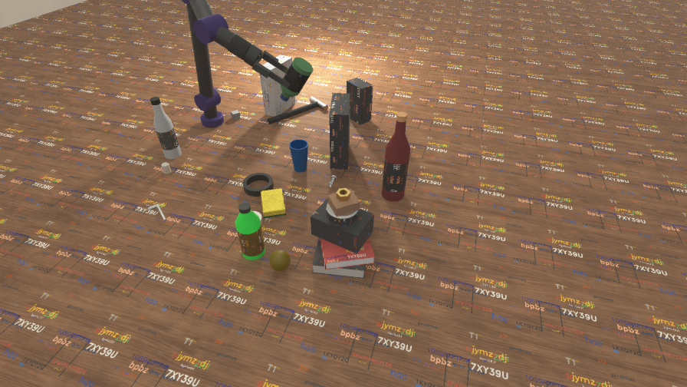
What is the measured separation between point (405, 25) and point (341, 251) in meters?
2.17

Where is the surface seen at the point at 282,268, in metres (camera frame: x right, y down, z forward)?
(-0.162, 0.199, 1.030)

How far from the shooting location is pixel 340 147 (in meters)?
1.35

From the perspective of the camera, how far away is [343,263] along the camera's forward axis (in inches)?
40.13

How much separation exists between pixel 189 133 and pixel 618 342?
1570 millimetres

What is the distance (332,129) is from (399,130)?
26.8 cm

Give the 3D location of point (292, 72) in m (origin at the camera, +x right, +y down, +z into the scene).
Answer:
(-0.162, -0.383, 1.227)

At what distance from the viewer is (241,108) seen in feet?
5.78

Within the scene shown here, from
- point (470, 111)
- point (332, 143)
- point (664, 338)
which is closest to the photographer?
point (664, 338)

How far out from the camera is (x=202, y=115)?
5.382 feet

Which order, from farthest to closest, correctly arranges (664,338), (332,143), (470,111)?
(470,111)
(332,143)
(664,338)

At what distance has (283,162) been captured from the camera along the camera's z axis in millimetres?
1445

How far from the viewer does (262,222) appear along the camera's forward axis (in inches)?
47.31

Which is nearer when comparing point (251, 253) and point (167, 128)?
point (251, 253)

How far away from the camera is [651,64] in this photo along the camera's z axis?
2192mm

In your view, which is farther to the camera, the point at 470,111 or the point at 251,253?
the point at 470,111

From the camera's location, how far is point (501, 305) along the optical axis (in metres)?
0.98

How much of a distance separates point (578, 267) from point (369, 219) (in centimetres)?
59.9

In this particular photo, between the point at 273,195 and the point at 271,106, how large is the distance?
1.878 feet

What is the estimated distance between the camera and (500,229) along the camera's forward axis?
1186 mm

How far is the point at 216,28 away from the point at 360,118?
67.5 cm

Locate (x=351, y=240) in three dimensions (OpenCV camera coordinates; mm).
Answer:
(21, 123, 1006)

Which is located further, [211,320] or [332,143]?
[332,143]
